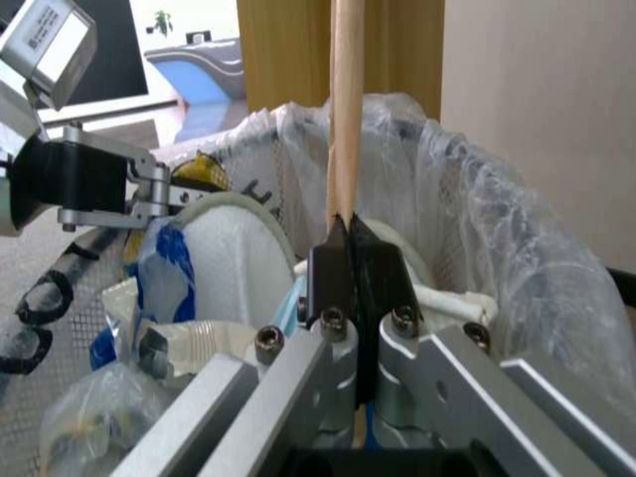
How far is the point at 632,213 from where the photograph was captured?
0.609 m

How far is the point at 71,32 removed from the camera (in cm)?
16.1

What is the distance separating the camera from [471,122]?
30.54 inches

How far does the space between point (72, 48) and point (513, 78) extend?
30.96 inches

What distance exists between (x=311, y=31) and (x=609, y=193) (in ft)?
2.188

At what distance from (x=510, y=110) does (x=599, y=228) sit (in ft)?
0.839

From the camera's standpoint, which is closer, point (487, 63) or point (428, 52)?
point (428, 52)

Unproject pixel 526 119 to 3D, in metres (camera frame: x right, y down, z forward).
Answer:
(0.454, -0.195, 0.693)

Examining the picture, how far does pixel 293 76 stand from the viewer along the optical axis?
311mm

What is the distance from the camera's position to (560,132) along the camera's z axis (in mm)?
656

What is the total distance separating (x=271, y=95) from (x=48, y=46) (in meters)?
0.171

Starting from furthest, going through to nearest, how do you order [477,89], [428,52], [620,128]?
[477,89] > [620,128] > [428,52]

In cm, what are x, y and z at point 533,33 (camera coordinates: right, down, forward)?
(43.8, -31.4, 64.5)

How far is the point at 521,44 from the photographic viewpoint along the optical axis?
0.666 m

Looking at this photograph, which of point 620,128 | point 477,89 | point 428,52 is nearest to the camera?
point 428,52

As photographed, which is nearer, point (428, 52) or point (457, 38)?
point (428, 52)

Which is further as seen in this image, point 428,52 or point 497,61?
point 497,61

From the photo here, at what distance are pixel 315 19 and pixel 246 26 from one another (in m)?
0.072

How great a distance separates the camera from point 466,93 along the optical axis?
768mm

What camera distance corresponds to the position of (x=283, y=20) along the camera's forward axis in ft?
0.956

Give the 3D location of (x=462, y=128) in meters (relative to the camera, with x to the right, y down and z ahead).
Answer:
(0.357, -0.205, 0.791)

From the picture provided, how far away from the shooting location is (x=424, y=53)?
453 millimetres
